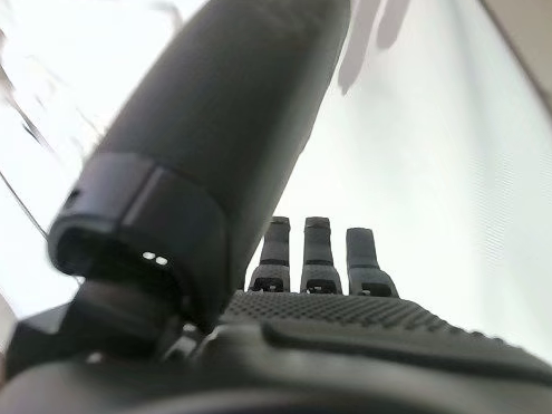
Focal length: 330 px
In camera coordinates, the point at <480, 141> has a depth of 0.345 metres.
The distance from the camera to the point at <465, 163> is 0.342 metres.
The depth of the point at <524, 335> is 0.352 metres.
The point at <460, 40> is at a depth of 0.347 metres.
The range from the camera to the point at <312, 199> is 0.359 metres.
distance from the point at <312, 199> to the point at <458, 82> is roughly 0.185 metres
